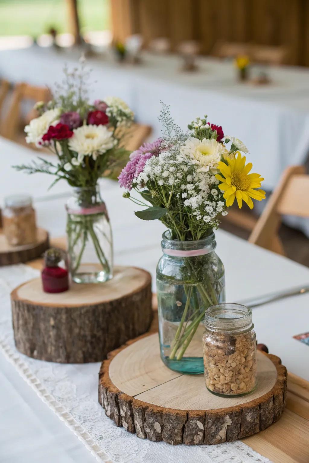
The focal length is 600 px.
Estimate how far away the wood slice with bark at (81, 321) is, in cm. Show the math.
Endpoints: (12, 327), (152, 306)
True size: about 26.6 cm
Size in the image = sqrt((152 - 12)^2 + (327 - 306)^2) = 142 px
Depth = focal length * true size / size in the image = 600 * 26.6 / 142 = 112.4 cm
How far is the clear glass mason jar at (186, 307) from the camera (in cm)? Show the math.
Endpoints: (190, 241), (190, 373)
True size: about 20.5 cm
Size in the image = 373 - 241 = 132 px
Depth = focal length * true size / size in the image = 600 * 20.5 / 132 = 93.2 cm
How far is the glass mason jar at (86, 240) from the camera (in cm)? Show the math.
Endpoints: (86, 188), (92, 283)
True size: about 19.5 cm
Size in the image = sqrt((92 - 86)^2 + (283 - 188)^2) = 95 px
Depth = focal length * true size / size in the image = 600 * 19.5 / 95 = 123.2 cm
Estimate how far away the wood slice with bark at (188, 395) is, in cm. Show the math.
Endpoints: (98, 378), (284, 408)
True size: about 27.3 cm
Size in the image = sqrt((284 - 98)^2 + (408 - 378)^2) = 188 px
Depth = focal length * true size / size in the image = 600 * 27.3 / 188 = 87.1 cm
